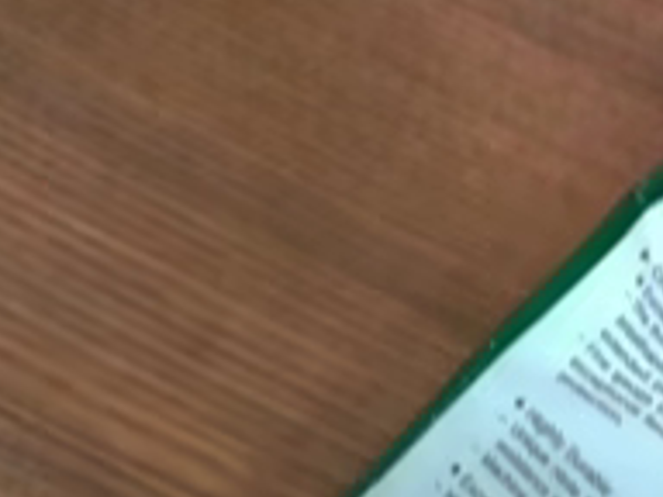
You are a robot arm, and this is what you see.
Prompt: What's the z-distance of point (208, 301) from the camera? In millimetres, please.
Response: The camera is 193mm from point (208, 301).

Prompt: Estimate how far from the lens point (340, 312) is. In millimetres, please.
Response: That's 199mm.

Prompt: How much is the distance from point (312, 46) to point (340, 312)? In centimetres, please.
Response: It comes to 4.7cm.

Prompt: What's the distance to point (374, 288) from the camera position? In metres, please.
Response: 0.201m, roughly.

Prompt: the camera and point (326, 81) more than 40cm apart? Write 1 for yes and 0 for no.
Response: 0

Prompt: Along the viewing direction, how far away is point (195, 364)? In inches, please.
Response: About 7.5in.

